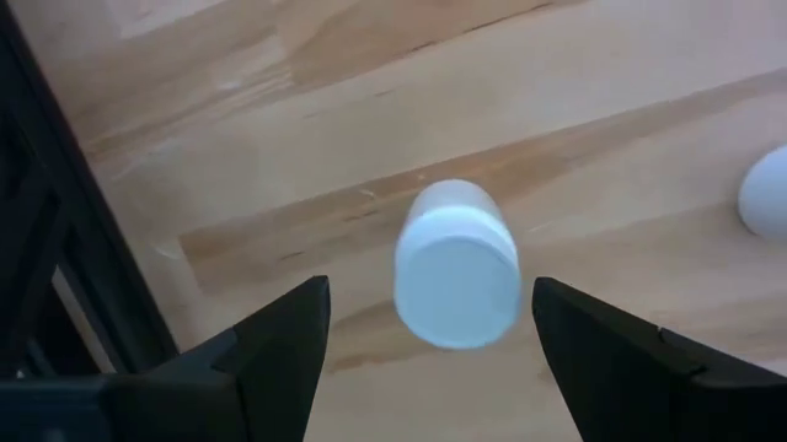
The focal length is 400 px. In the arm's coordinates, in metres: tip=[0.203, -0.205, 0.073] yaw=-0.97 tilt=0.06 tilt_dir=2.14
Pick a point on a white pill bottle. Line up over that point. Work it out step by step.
White pill bottle: at (458, 281)
Going straight down, the gripper lands at: (433, 284)
Error right in the picture: about 0.007 m
Error up in the picture: about 0.001 m
Picture right, in the arm's axes = (cos(yaw), sin(yaw)) = (cos(-0.97), sin(-0.97)) = (0.565, -0.825)
Picture up, in the arm's axes = (-sin(yaw), cos(yaw)) = (0.825, 0.565)
Move = error right * picture right + error up * picture up = 0.007 * (0.565, -0.825) + 0.001 * (0.825, 0.565) = (0.005, -0.005) m
Goal = tip + move = (0.203, -0.205) + (0.005, -0.005) = (0.208, -0.210) m
Distance to move = sqrt(0.005^2 + (-0.005)^2) = 0.007 m
Already lined up (within 0.02 m)? 0.007 < 0.02, so yes
